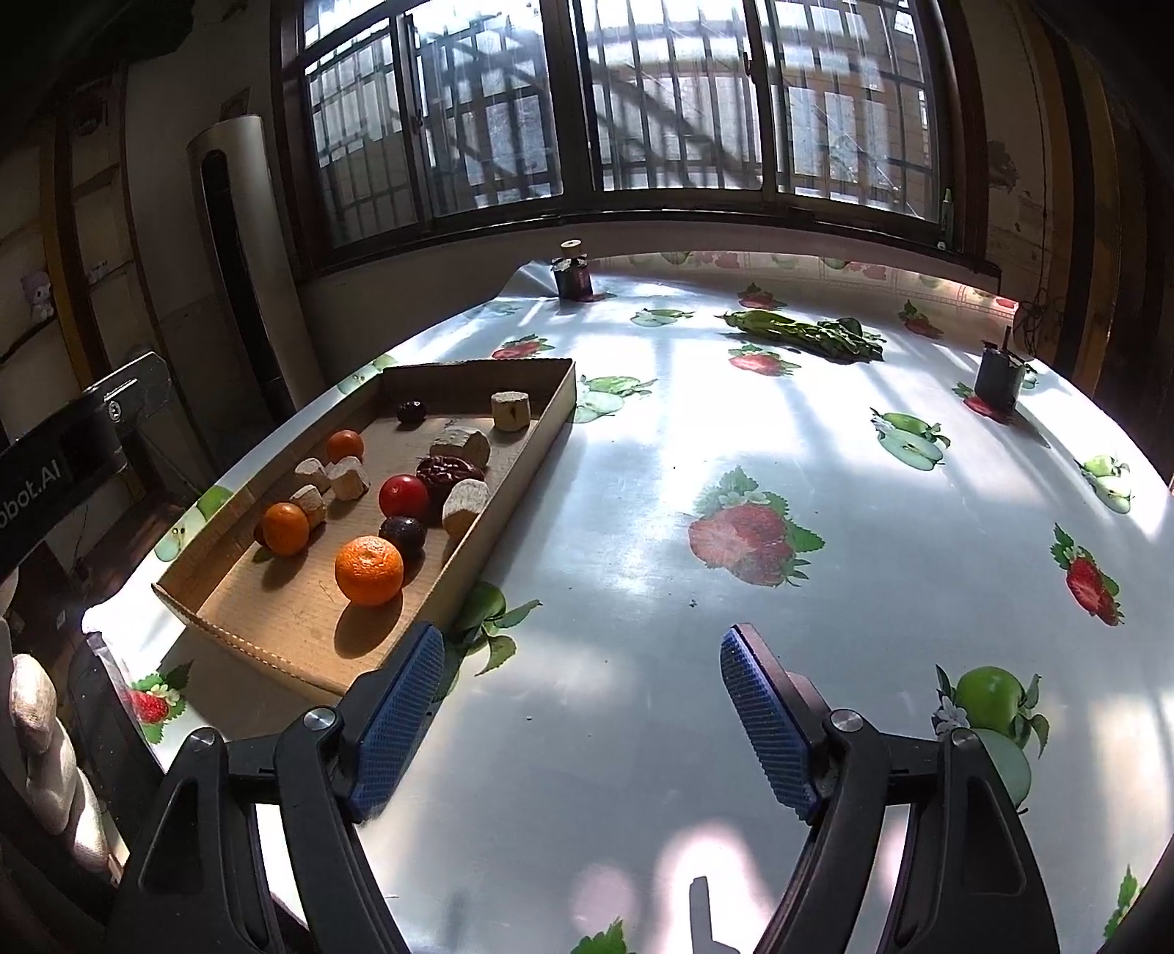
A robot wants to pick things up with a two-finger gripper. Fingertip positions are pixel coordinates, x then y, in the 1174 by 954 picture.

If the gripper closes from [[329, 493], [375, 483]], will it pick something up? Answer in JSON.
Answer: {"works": true}

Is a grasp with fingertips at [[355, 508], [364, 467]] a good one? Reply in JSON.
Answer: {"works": true}

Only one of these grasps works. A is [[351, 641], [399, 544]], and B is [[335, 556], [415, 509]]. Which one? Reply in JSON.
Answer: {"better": "A", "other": "misses"}

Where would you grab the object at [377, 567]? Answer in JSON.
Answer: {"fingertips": [[335, 616], [425, 560]]}

